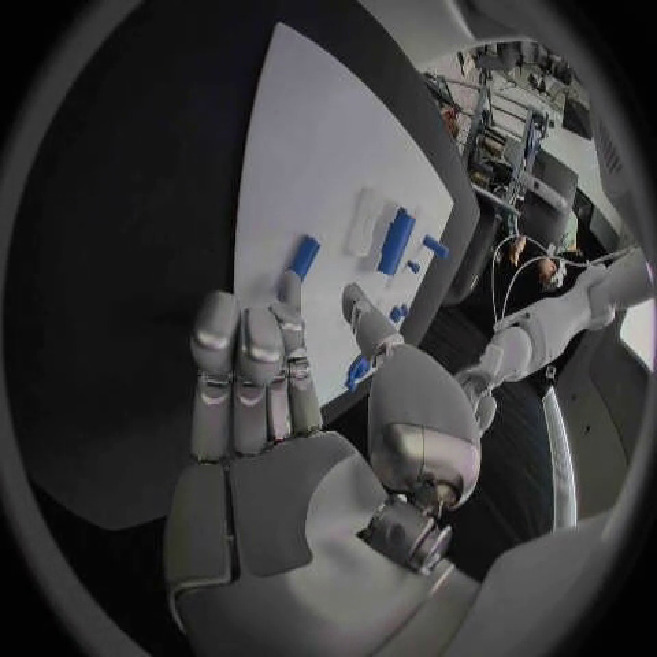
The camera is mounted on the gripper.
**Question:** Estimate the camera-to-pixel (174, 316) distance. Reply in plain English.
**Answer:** That's 11.0 cm.

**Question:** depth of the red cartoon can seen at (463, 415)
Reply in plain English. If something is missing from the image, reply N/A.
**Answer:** N/A

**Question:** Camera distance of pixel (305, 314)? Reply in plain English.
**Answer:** Maybe 19.2 cm.

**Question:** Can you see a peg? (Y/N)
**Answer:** Y.

